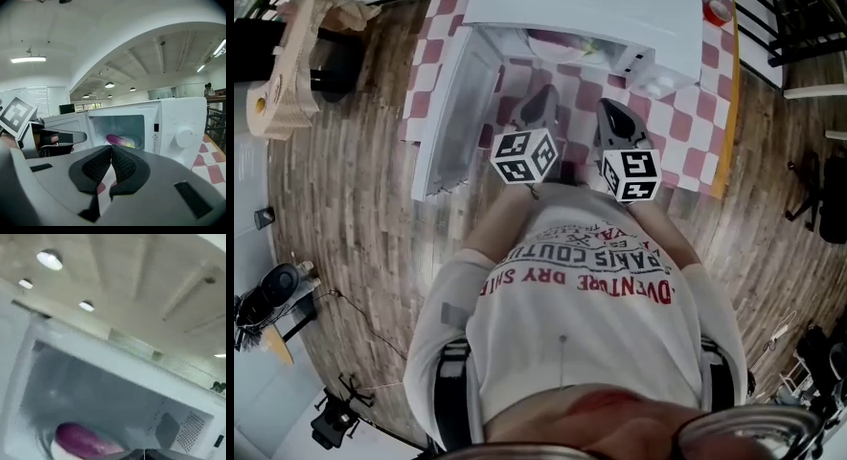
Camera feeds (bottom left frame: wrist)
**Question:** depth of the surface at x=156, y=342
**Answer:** around 551 centimetres

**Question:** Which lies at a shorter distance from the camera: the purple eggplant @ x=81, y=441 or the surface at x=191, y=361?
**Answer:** the purple eggplant @ x=81, y=441

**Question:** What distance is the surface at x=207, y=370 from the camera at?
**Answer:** around 519 centimetres

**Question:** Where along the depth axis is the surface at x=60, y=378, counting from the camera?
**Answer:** around 43 centimetres

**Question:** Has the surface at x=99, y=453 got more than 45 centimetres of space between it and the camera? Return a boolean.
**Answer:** false

